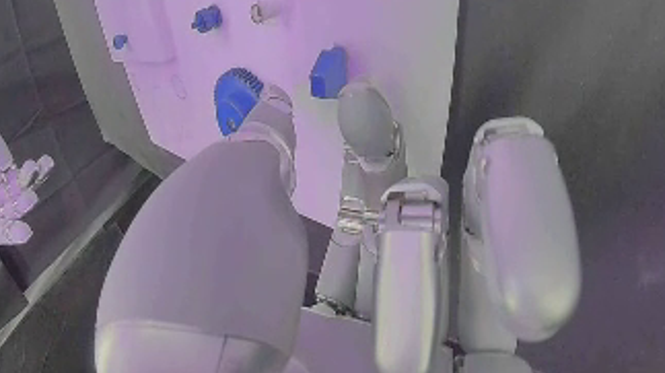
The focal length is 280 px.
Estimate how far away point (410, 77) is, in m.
0.131
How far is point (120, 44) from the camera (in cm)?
25.5
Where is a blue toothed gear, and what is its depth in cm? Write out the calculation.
Position in the image: (237, 89)
Endpoints: (216, 120), (250, 73)
Span in the image = sqrt((250 - 216)**2 + (120 - 73)**2) = 58 px
Real span ~ 4.4 cm
Depth = focal length * real span / span in the image = 280 * 4.4 / 58 = 21.2 cm
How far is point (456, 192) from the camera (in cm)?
14.7
